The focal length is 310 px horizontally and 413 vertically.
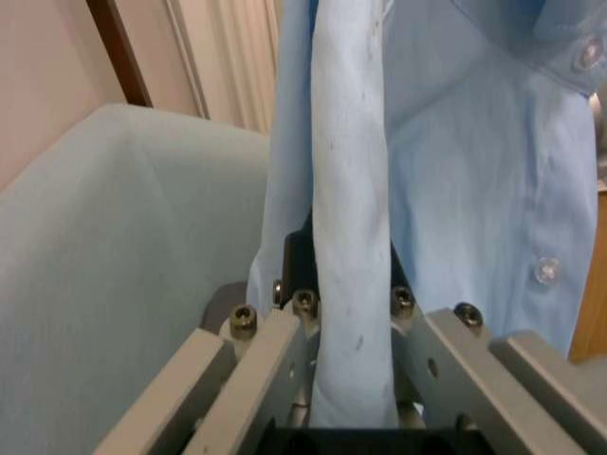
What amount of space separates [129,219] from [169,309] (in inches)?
6.03

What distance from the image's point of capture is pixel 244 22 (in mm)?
942

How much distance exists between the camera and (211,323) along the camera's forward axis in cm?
67.6

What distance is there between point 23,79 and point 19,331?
29.3cm

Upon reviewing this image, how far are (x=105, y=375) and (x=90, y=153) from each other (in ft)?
0.873

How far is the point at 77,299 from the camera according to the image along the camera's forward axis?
424 millimetres

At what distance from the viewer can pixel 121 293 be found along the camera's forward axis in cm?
49.8

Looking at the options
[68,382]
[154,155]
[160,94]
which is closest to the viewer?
[68,382]

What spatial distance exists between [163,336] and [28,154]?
0.994 ft

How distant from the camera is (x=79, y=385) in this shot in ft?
1.345

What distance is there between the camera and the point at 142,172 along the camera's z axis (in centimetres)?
57.3

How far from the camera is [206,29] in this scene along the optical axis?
3.096ft

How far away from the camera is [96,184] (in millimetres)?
487

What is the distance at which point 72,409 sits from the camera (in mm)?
397

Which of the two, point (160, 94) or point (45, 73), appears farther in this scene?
point (160, 94)

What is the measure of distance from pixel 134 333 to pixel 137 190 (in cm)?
19.1

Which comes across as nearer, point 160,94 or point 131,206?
point 131,206

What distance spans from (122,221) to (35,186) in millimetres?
119

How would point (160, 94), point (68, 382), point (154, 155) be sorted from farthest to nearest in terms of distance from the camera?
point (160, 94) > point (154, 155) > point (68, 382)

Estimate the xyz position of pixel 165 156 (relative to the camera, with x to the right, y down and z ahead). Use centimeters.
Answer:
(-25.8, -10.6, 58.9)

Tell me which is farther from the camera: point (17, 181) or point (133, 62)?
point (133, 62)

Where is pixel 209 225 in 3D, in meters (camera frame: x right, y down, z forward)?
(-0.196, -0.008, 0.665)

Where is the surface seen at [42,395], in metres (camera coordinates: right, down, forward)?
(-0.308, 0.148, 0.366)
